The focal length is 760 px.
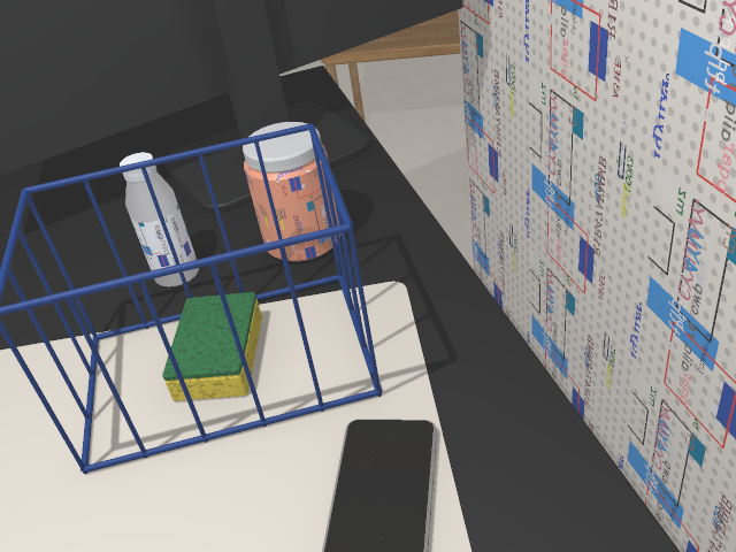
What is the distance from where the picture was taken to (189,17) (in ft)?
2.64

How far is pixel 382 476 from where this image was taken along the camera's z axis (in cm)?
53.1

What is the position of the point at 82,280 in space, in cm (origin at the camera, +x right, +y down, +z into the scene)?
(-29.4, 0.4, 78.3)

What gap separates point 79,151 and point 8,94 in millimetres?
272

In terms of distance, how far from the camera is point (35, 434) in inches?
24.37

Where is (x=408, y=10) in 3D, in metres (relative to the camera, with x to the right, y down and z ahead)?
(0.051, -0.328, 0.943)

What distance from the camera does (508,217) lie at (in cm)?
121.6

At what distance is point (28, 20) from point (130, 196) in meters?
0.20

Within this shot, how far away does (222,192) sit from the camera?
864 millimetres

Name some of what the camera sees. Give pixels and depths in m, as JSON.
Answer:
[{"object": "sponge", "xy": [214, 347], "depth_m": 0.625}, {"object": "bottle", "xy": [151, 221], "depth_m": 0.706}, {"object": "monitor", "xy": [174, 67], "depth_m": 0.823}, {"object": "jar", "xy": [289, 191], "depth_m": 0.701}]

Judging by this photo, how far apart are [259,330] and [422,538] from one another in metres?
0.26

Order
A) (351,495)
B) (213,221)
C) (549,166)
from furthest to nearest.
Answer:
(549,166) > (213,221) > (351,495)

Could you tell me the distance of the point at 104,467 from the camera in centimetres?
57.8

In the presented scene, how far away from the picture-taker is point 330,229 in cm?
49.9

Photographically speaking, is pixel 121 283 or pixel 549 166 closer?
pixel 121 283

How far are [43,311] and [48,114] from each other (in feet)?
0.66

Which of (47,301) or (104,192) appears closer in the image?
(47,301)

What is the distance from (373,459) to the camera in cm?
54.4
